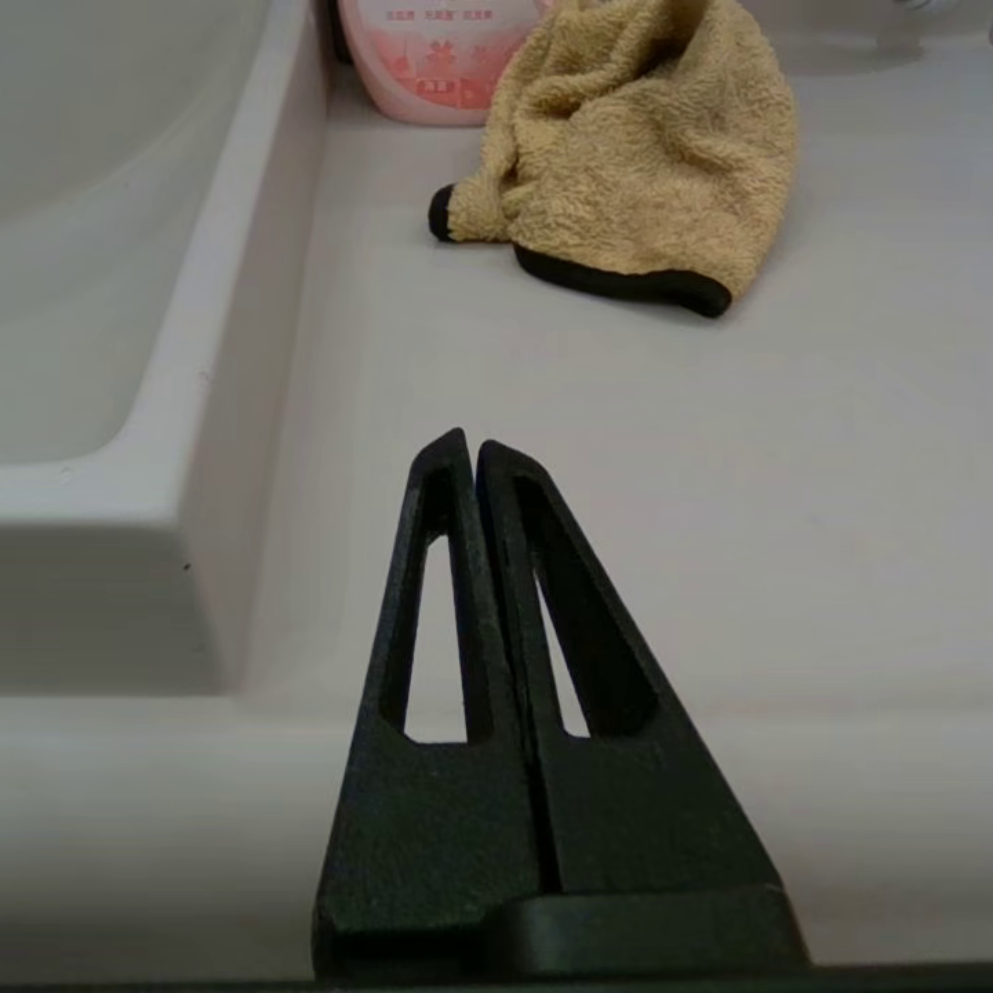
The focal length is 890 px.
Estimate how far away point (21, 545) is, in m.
0.167
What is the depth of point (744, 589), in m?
0.224
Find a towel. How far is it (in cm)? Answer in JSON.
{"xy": [630, 184], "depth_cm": 31.9}
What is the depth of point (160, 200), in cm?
38.6
